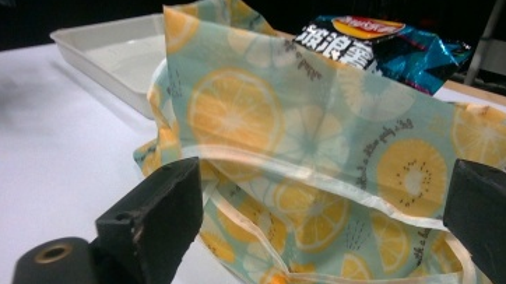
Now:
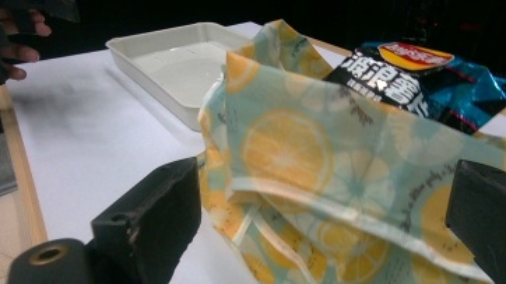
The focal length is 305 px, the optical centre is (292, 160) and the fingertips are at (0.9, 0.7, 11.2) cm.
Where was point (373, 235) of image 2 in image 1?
[330, 193]
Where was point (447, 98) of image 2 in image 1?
[401, 67]
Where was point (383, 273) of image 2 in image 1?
[344, 235]
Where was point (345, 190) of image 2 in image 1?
[298, 148]
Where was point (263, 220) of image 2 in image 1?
[221, 196]
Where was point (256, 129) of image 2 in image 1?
[201, 91]
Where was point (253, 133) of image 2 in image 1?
[198, 95]
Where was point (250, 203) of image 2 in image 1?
[208, 180]
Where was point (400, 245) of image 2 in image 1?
[357, 201]
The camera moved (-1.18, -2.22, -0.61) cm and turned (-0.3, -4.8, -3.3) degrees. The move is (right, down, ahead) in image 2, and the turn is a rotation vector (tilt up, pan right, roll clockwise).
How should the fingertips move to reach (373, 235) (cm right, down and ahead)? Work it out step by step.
In image 1: (330, 193)
Lens distortion: small
Corrected for the turn = (330, 193) rotated by (0.3, 4.8, 3.3) degrees = (354, 195)
Parallax in y = 195 − 235 = -40 px
Pixels from centre = 195 − 160 = 35 px
Depth = (focal length × move down − pixels from centre × move ahead) ÷ parallax = (305 × (-2.22) − 35 × (-0.61)) ÷ (-40) = (-677.1 − (-21.35)) ÷ (-40) = -655.75 ÷ (-40) = 16.4 cm
Right of the camera = (x − centre x) × depth ÷ focal length = (373 − 292) × 16.4 ÷ 305 = 4.4 cm
Down from the camera = (y − centre y) × depth ÷ focal length = (235 − 160) × 16.4 ÷ 305 = 4.0 cm
Offset = (right, down, depth) − fingertips = (4.4, 4.0, 16.4) − (0.9, 0.7, 11.2) = (3.5, 3.3, 5.2) cm
Between the fingers? no
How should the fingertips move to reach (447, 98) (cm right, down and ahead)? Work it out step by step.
In image 1: (401, 67)
Lens distortion: small
Corrected for the turn = (401, 67) rotated by (0.3, 4.8, 3.3) degrees = (436, 69)
Parallax in y = 69 − 98 = -29 px
Pixels from centre = 69 − 160 = -91 px
Depth = (focal length × move down − pixels from centre × move ahead) ÷ parallax = (305 × (-2.22) − (-91) × (-0.61)) ÷ (-29) = (-677.1 − 55.51) ÷ (-29) = -732.61 ÷ (-29) = 25.3 cm
Right of the camera = (x − centre x) × depth ÷ focal length = (447 − 292) × 25.3 ÷ 305 = 12.9 cm
Down from the camera = (y − centre y) × depth ÷ focal length = (98 − 160) × 25.3 ÷ 305 = -5.1 cm
Offset = (right, down, depth) − fingertips = (12.9, -5.1, 25.3) − (0.9, 0.7, 11.2) = (12.0, -5.8, 14.1) cm
Between the fingers? no
